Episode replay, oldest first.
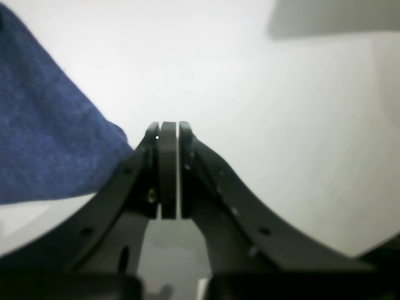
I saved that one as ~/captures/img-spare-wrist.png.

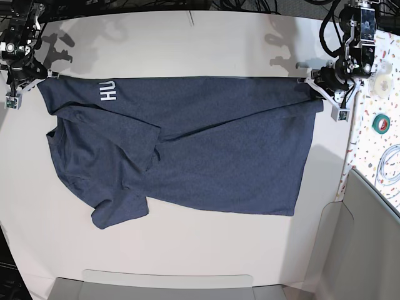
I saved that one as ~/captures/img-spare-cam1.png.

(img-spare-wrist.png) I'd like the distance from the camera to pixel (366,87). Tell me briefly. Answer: The depth is 183 mm.
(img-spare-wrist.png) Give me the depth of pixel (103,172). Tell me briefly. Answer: The depth is 124 mm.
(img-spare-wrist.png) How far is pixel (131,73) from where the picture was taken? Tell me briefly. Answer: Looks like 126 mm.
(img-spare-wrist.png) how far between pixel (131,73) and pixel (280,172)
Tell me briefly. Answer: Roughly 120 mm.
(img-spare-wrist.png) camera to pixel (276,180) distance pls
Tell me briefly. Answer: Its depth is about 168 mm.
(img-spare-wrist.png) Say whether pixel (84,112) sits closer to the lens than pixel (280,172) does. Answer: Yep.
